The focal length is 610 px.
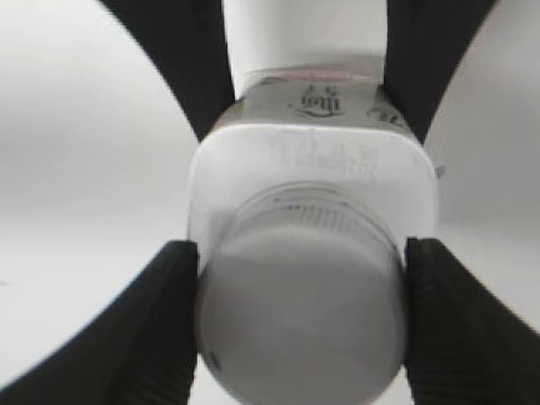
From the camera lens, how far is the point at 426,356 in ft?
0.34

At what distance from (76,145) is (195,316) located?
0.473 ft

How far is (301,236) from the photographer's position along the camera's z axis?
10.8 cm

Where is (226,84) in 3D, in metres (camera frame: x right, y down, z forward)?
(-0.011, -0.030, 0.153)

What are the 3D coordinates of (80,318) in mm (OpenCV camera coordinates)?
(-76, 46, 259)

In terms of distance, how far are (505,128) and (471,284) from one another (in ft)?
0.46

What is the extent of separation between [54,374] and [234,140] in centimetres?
6.6

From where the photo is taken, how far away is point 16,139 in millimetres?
240

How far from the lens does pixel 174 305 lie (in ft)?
0.33

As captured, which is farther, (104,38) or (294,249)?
(104,38)

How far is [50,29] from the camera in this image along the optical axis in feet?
0.74

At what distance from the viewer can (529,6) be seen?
0.682 feet

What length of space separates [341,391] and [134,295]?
0.135 ft

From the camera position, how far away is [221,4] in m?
0.15

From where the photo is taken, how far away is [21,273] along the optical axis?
0.26 meters

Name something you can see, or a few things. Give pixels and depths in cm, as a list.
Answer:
- cap (301, 341): 11.1 cm

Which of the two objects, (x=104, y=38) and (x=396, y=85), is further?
(x=104, y=38)

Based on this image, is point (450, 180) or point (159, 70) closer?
point (159, 70)
